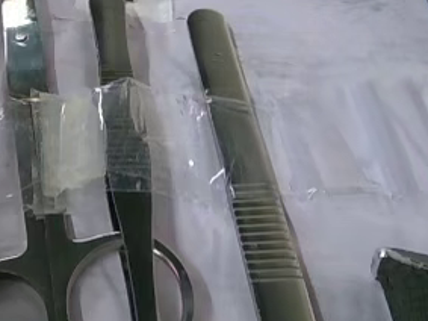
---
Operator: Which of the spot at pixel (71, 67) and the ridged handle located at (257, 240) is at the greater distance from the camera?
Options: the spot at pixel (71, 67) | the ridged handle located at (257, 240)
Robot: the spot at pixel (71, 67)
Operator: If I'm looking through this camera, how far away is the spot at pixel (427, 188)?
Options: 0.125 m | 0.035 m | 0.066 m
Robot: 0.125 m
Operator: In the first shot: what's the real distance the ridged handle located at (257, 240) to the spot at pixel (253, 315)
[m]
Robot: 0.015 m
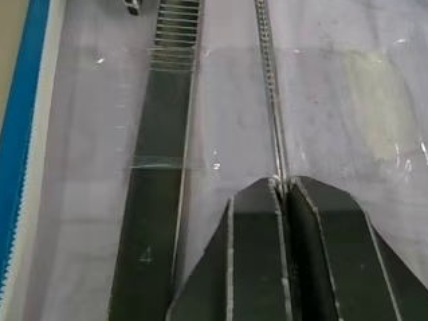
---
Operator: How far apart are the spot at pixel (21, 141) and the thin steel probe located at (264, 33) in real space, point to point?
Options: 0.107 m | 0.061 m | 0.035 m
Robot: 0.061 m
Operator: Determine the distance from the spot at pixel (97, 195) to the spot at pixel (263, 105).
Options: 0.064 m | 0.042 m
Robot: 0.042 m
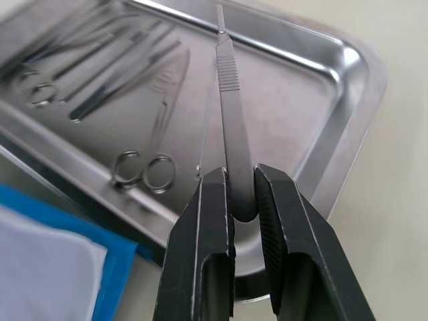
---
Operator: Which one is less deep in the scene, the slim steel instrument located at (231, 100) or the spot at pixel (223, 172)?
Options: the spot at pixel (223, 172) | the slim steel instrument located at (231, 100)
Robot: the spot at pixel (223, 172)
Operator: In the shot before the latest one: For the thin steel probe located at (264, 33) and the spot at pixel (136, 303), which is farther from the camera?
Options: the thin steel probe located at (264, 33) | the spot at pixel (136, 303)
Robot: the thin steel probe located at (264, 33)
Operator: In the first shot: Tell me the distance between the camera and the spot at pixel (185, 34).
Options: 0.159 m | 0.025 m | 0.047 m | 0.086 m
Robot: 0.159 m
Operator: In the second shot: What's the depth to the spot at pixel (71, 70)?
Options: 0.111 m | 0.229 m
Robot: 0.111 m
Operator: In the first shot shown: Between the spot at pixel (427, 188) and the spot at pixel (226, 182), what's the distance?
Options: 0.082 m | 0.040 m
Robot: 0.040 m
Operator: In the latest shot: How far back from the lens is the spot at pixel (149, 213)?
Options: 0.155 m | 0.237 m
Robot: 0.155 m
